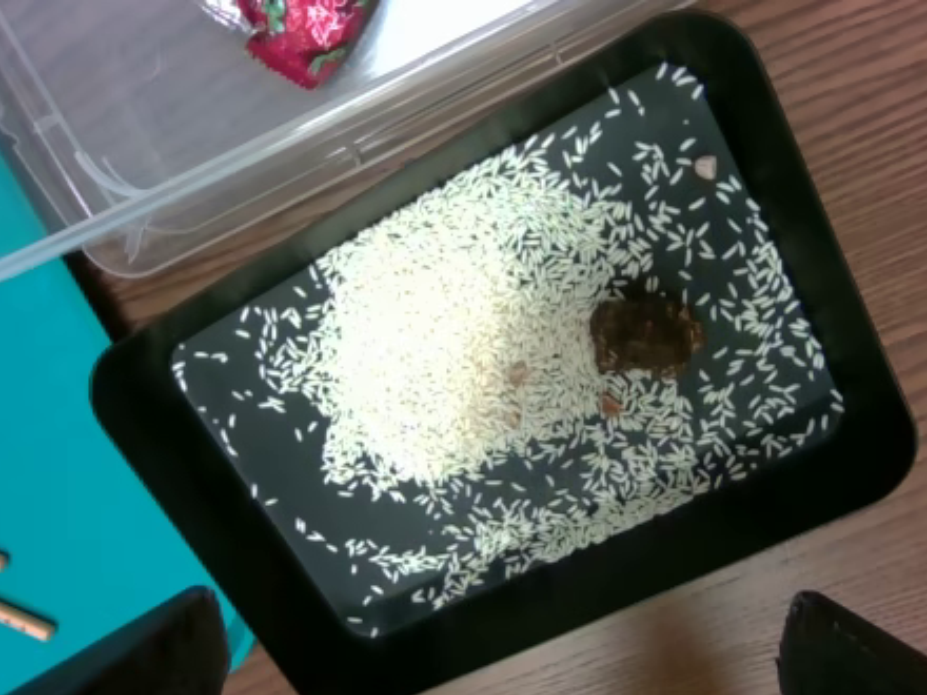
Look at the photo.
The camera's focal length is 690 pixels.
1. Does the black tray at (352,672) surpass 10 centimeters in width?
Yes
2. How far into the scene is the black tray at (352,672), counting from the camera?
0.317 meters
